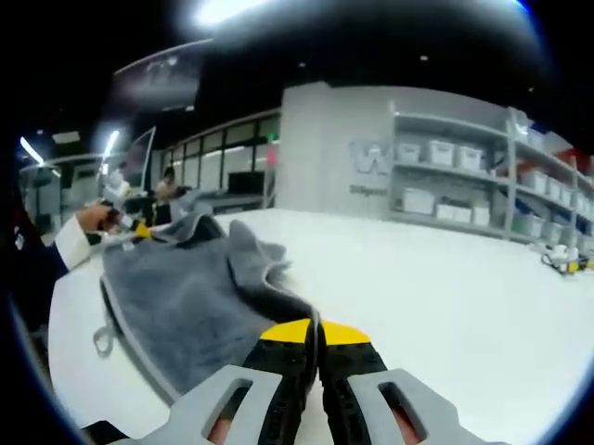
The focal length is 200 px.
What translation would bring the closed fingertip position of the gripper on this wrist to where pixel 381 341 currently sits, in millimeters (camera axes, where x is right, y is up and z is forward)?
(59, -51, 32)

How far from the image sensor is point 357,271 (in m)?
0.334

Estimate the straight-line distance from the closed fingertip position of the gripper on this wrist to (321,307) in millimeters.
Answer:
101

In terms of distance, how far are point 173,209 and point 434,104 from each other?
3.967 meters

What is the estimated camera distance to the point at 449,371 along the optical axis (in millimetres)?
104

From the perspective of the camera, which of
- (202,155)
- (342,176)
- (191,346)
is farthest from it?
(202,155)

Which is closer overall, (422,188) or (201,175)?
(422,188)

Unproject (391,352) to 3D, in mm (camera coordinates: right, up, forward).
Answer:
(75, -111, 143)

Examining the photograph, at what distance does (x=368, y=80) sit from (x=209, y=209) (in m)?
2.798

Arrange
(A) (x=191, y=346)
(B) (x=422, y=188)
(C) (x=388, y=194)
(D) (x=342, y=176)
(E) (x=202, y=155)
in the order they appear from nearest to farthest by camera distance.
(A) (x=191, y=346) → (C) (x=388, y=194) → (B) (x=422, y=188) → (D) (x=342, y=176) → (E) (x=202, y=155)

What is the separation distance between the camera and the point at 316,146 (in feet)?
8.593

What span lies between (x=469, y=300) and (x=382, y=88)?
3062 mm

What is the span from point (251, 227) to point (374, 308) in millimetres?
507

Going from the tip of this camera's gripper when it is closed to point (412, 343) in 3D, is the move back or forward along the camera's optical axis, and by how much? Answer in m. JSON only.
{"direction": "forward", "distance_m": 0.024}

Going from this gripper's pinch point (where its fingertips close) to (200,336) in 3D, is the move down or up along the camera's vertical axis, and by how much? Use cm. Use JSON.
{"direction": "down", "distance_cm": 3.3}

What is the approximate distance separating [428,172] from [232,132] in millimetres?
4009

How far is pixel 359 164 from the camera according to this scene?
253.9cm

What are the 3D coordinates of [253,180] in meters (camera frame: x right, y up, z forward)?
(-0.919, 0.849, 3.135)

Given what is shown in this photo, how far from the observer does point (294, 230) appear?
24.86 inches

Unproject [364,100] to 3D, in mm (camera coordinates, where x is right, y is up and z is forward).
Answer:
(802, 1895, 2326)

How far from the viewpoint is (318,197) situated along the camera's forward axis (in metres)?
2.798

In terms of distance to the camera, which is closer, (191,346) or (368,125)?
(191,346)

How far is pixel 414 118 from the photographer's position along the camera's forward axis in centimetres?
163.8

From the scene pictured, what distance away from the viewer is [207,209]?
2067 mm

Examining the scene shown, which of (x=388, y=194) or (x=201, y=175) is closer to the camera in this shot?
(x=388, y=194)

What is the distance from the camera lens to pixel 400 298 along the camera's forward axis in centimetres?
24.1

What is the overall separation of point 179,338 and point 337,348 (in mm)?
137
